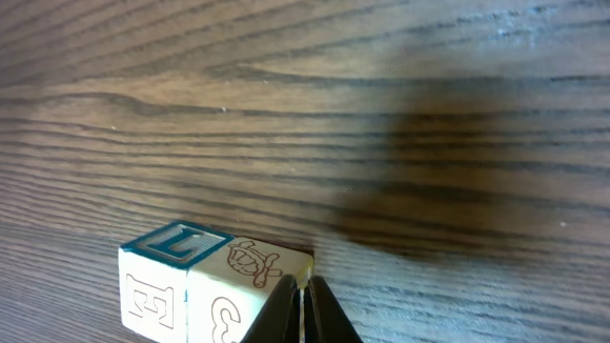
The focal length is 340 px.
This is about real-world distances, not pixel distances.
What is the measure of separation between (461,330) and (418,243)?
30mm

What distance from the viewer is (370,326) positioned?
116 mm

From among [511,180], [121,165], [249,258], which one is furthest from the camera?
[121,165]

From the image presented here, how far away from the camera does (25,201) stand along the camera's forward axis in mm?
180

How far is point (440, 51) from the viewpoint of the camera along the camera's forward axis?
0.305 feet

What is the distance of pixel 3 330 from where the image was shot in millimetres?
215

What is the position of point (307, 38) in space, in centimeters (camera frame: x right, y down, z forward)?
(0.1, -4.2, 10.6)

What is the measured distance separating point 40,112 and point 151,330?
12.2 cm

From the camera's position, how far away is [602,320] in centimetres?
9.1

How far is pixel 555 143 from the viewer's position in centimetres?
8.7

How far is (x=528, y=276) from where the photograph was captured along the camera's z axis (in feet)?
0.312

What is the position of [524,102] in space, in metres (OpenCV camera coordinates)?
(0.057, -0.018, 0.088)

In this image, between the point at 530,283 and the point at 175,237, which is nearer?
the point at 530,283

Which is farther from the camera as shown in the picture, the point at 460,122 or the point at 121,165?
the point at 121,165

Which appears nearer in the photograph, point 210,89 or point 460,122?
point 460,122

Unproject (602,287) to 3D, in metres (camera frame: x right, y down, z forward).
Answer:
(0.077, 0.030, 0.089)

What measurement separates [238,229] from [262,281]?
32 millimetres

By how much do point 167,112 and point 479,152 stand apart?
0.110m

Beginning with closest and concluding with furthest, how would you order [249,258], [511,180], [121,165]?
1. [511,180]
2. [249,258]
3. [121,165]

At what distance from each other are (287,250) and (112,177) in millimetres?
89

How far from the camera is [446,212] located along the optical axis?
0.100 metres

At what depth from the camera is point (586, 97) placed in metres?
0.083

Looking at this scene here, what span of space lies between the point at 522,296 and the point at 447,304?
0.020 m
